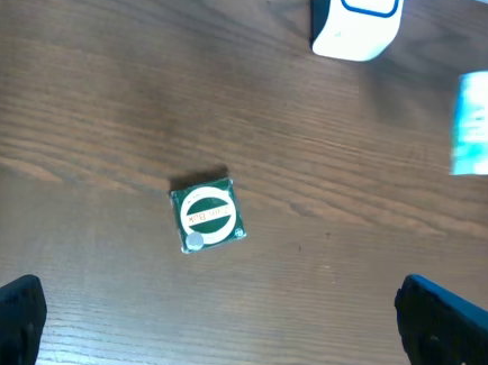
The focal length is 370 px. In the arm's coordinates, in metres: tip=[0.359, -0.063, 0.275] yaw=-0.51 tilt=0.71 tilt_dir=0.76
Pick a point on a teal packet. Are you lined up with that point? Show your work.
Teal packet: at (486, 96)
Going straight down, the gripper lands at: (146, 261)
Offset right in the image ≈ 0.235 m
Offset up in the image ≈ 0.127 m
Image right, in the arm's axes = (cos(yaw), sin(yaw)) = (cos(-0.51), sin(-0.51)) = (0.873, -0.488)
Image up, in the arm's axes = (-sin(yaw), cos(yaw)) = (0.488, 0.873)
Move = offset right * image right + offset up * image up = 0.235 * (0.873, -0.488) + 0.127 * (0.488, 0.873) = (0.267, -0.004) m
Target = tip + move = (0.359, -0.063) + (0.267, -0.004) = (0.626, -0.067) m
Distance to move = sqrt(0.267^2 + (-0.004)^2) = 0.267 m
Lined up (within 0.02 m)? 0.267 >= 0.02, so no
